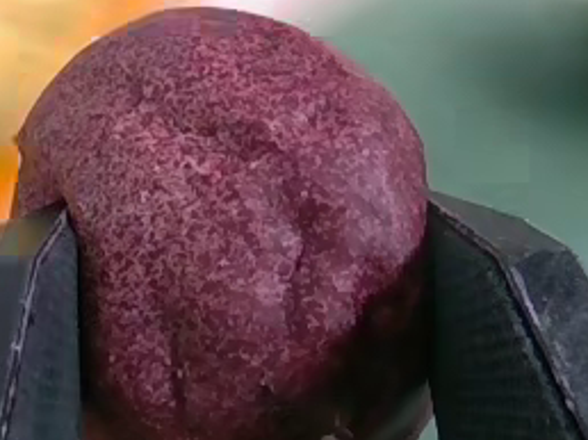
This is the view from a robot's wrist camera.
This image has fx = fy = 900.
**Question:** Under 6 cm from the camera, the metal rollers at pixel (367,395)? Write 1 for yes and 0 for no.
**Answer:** I can't find the metal rollers in this picture.

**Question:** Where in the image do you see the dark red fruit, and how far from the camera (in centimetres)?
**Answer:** (235,261), 8.9 cm

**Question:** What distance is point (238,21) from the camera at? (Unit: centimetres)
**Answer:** 10.7 cm

